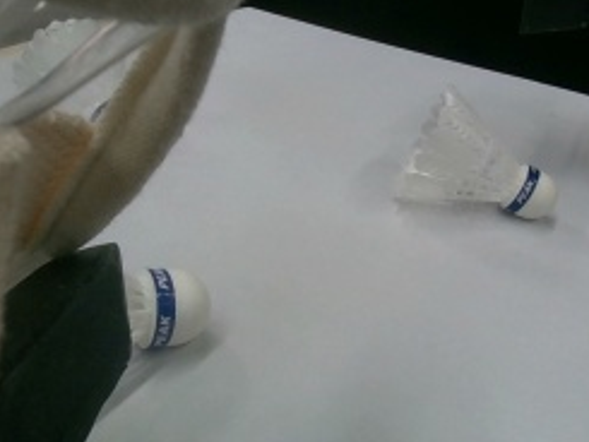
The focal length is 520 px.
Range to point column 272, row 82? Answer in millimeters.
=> 415 millimeters
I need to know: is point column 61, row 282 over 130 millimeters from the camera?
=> no
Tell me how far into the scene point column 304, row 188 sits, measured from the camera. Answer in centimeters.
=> 28.2 centimeters
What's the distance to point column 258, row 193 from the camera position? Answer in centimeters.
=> 27.3 centimeters
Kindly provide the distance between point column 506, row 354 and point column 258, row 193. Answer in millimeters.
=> 143 millimeters
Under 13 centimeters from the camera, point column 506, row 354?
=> no
